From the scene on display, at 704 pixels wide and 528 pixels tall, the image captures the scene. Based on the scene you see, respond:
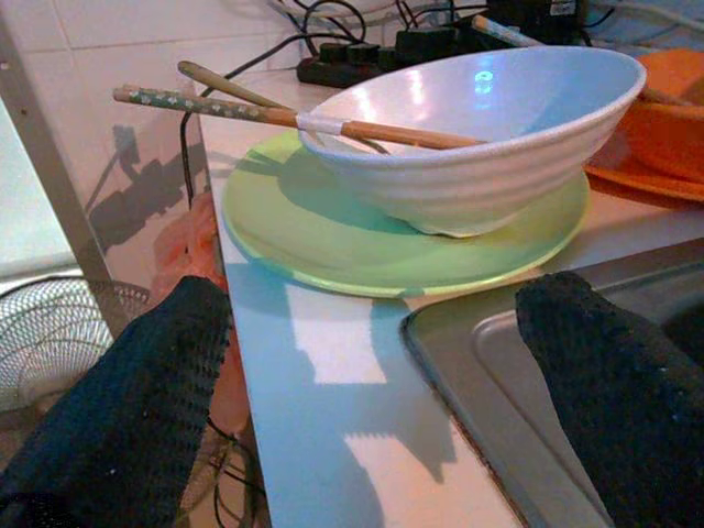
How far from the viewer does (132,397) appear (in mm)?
63

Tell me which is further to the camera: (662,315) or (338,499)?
(662,315)

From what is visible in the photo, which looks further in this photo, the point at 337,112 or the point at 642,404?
the point at 337,112

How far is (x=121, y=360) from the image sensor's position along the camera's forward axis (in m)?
0.07

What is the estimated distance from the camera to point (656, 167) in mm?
271

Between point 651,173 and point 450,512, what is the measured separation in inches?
10.04

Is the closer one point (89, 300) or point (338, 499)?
point (338, 499)

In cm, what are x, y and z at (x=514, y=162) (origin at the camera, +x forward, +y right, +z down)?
(15.2, 5.7, -3.3)

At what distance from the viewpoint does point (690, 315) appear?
0.19 metres

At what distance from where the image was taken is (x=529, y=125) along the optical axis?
24.1cm

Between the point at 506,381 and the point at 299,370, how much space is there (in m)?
0.08

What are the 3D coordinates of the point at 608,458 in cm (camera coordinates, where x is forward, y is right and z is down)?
(7.2, 4.2, 3.3)

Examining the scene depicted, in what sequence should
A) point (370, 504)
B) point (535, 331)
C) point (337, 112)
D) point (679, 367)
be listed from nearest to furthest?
point (679, 367) → point (535, 331) → point (370, 504) → point (337, 112)

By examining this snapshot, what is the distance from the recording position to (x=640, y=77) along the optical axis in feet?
0.56

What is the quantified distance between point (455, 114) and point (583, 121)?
126 millimetres

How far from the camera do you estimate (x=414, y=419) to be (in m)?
0.15

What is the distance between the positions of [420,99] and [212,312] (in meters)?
0.22

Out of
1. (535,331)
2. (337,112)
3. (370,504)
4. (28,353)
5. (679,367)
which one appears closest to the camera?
(679,367)

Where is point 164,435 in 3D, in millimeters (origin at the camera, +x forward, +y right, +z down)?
(69, -29, 28)

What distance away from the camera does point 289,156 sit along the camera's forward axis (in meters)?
0.32

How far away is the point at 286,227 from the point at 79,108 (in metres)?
0.58

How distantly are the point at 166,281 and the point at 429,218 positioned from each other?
0.36m

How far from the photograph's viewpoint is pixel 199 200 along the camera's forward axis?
19.43 inches
